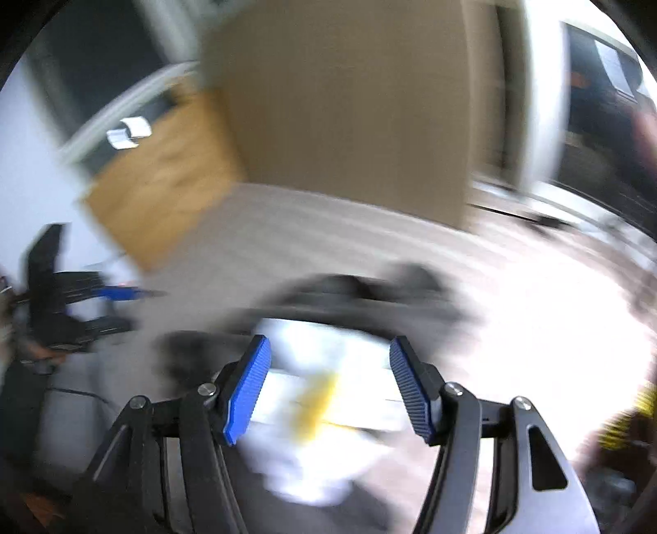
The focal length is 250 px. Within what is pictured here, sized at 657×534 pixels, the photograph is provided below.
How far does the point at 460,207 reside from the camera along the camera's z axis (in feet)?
0.97

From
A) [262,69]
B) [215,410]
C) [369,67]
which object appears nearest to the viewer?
[215,410]

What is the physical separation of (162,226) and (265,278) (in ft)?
1.13

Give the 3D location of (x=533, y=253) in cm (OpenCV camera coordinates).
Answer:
(29.9, -2.9, 27.5)

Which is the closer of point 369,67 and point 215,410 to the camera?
point 215,410

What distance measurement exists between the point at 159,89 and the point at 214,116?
187 millimetres

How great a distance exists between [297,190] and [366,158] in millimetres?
210

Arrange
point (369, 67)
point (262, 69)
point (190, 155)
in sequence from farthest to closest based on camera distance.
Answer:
point (190, 155), point (262, 69), point (369, 67)

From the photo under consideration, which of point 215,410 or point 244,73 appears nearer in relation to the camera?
point 215,410

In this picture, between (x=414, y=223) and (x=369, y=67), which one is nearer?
(x=369, y=67)

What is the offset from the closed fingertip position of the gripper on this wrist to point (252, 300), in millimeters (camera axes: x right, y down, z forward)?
(-120, 6, 260)

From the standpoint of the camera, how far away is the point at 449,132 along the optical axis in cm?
23.7

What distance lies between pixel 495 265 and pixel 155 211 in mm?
692

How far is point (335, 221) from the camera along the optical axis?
43.1 centimetres

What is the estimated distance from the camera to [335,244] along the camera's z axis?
402mm

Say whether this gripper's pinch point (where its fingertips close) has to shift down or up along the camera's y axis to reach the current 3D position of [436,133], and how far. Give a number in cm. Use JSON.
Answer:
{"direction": "up", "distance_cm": 20.4}

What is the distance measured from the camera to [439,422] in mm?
63

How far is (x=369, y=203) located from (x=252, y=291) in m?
0.24

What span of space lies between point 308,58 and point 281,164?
0.25 meters

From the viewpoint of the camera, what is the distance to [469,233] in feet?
1.08

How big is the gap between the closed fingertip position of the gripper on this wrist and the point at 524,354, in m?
0.25

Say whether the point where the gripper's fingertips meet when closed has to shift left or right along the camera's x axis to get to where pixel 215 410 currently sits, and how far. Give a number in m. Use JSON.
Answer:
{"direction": "left", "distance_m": 0.037}

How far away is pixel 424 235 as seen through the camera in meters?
0.35

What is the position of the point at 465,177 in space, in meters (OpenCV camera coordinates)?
(0.170, -0.118, 0.262)

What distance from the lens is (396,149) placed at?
0.994 ft

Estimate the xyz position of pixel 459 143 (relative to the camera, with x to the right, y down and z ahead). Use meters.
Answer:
(0.154, -0.152, 0.238)

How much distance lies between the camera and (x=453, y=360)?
24.6cm
